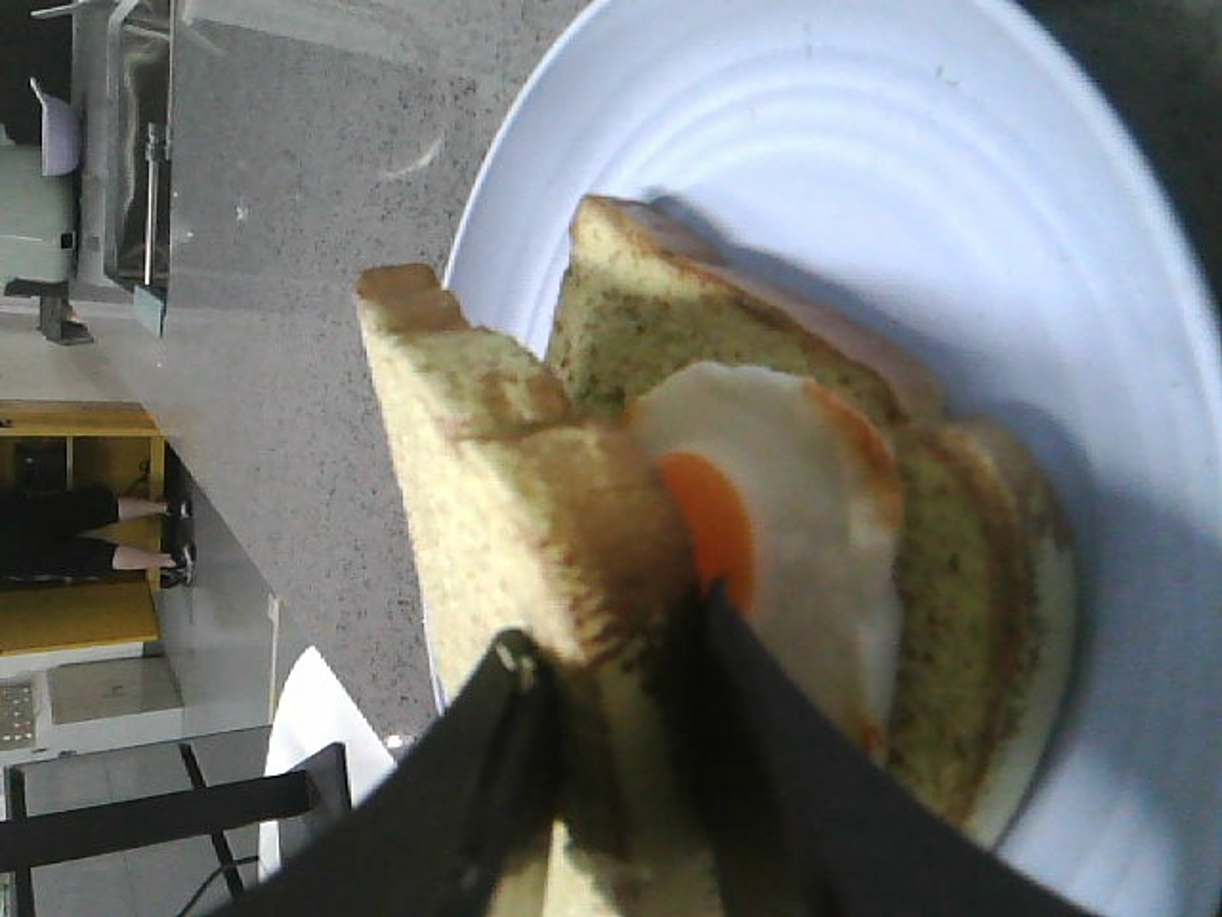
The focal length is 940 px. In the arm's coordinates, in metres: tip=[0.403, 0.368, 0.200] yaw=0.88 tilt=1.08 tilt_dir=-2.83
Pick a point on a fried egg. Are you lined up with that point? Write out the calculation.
Fried egg: pixel (764, 526)
Where the gripper would land if it went straight down: (885, 668)
Offset right in the picture ≈ -0.009 m
Offset up in the picture ≈ 0.021 m
Picture right, in the arm's axes = (cos(yaw), sin(yaw)) = (cos(0.88), sin(0.88)) = (0.637, 0.771)
Picture up, in the arm's axes = (-sin(yaw), cos(yaw)) = (-0.771, 0.637)
Move = offset right × picture right + offset up × picture up = -0.009 × (0.637, 0.771) + 0.021 × (-0.771, 0.637) = (-0.022, 0.006) m
Goal = tip + move = (0.403, 0.368) + (-0.022, 0.006) = (0.381, 0.374) m
Length of the move = √((-0.022)² + 0.006²) = 0.023 m
Lined up (within 0.02 m)? 0.023 ≥ 0.02, so no
